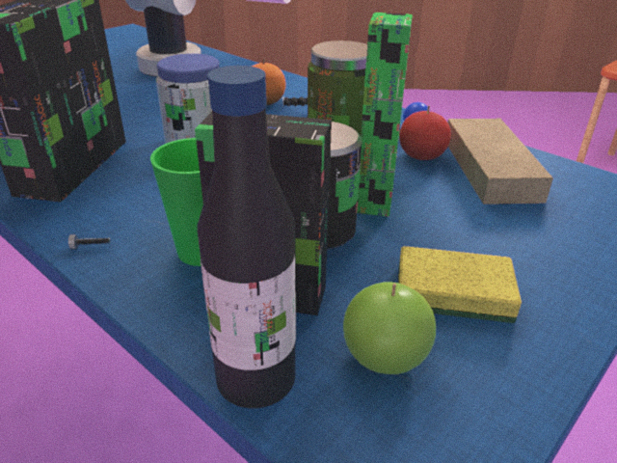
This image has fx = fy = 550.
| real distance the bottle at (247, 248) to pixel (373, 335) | 12.5 centimetres. |
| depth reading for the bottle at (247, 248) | 31.1 centimetres. |
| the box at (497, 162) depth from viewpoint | 64.0 centimetres. |
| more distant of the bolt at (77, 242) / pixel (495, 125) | Pixel (495, 125). |
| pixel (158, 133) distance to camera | 77.9 centimetres. |
